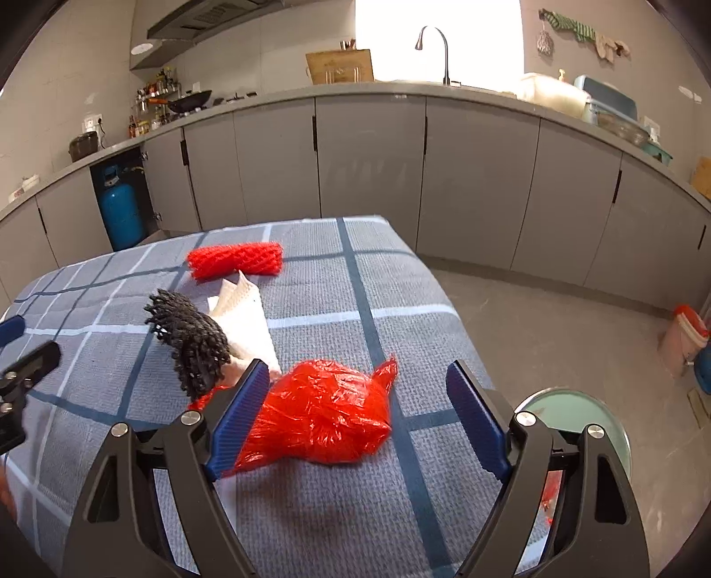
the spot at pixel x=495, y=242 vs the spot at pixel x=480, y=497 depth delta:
89.5 cm
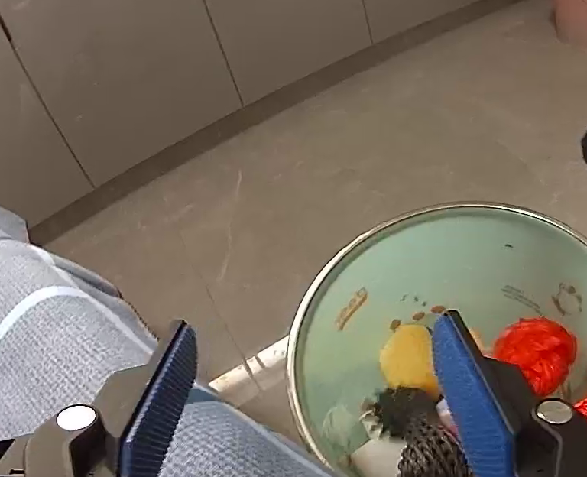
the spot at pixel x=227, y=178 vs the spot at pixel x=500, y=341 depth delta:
78.2 cm
